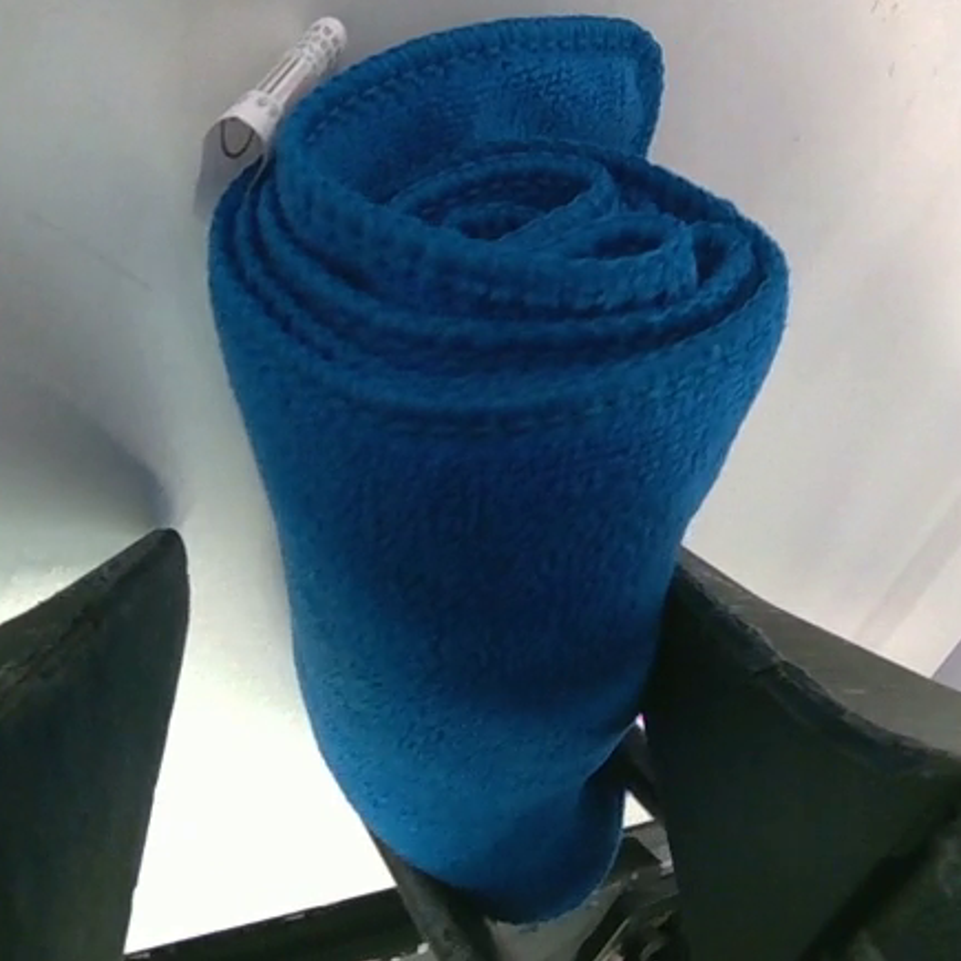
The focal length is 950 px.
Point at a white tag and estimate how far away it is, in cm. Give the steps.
Pixel: (279, 91)
Opposite edges: (196, 179), (346, 29)
Size in pixels = sqrt((346 - 196)^2 + (179 - 29)^2) = 212 px
Physical size ≈ 2.8 cm
Depth = focal length * physical size / size in pixels = 950 * 2.8 / 212 = 12.5 cm
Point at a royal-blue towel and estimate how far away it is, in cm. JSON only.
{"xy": [500, 478], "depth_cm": 9.5}
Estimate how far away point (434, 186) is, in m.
0.12
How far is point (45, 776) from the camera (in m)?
0.09
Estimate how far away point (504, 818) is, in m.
0.14
